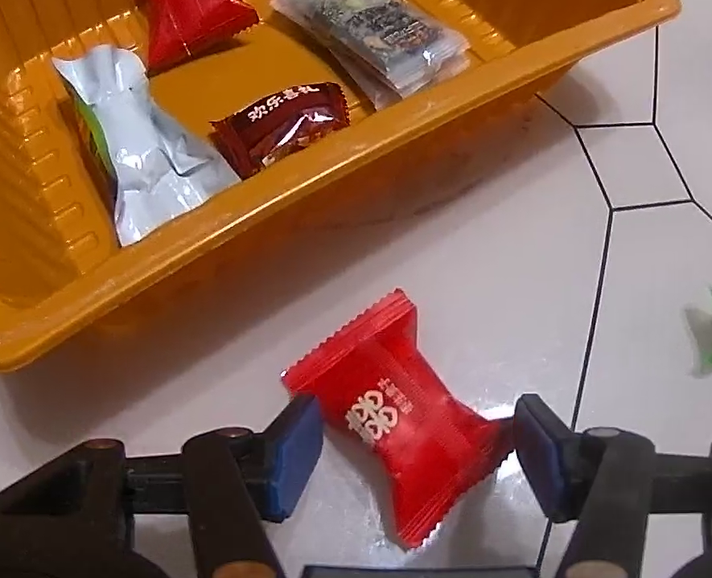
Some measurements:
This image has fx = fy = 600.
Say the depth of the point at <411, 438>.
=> Roughly 16.1 centimeters.
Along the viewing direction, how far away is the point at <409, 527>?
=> Roughly 15.8 centimeters.
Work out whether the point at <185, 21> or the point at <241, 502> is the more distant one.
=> The point at <185, 21>.
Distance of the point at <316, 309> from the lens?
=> Roughly 20.5 centimeters.
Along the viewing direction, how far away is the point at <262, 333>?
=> Roughly 20.0 centimeters.
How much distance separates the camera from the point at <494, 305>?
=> Roughly 20.8 centimeters.
